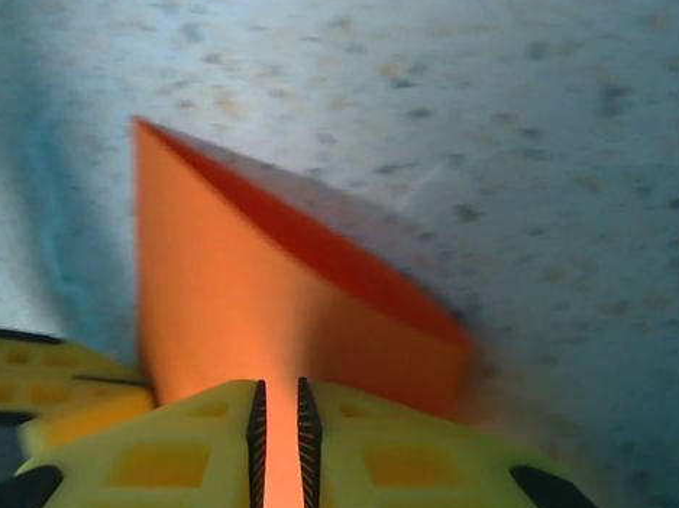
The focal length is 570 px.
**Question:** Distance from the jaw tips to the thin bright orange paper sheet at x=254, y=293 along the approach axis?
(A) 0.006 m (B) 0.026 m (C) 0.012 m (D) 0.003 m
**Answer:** B

